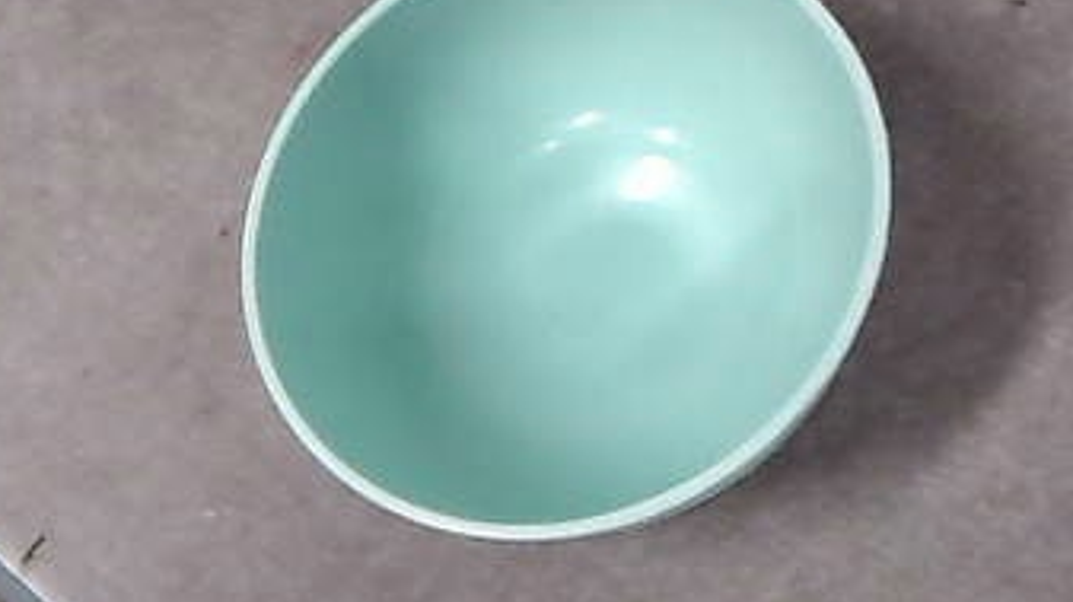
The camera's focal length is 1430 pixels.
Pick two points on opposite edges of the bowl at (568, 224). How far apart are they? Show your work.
True size ~ 11.7 cm
Edges: (243, 247), (891, 209)
Size in pixels = sqrt((891 - 243)**2 + (247 - 209)**2) = 649 px
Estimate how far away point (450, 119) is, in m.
0.304
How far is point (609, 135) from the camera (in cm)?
30.6
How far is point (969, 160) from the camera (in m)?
0.286
